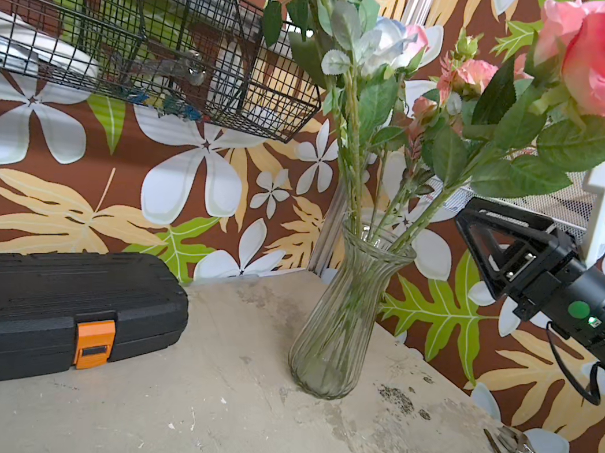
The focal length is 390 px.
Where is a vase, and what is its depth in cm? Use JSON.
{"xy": [332, 343], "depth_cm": 50.1}
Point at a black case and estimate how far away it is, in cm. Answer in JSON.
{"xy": [8, 302], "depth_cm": 37.9}
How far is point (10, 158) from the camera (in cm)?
43.6
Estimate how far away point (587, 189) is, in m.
0.319
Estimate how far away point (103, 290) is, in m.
0.446
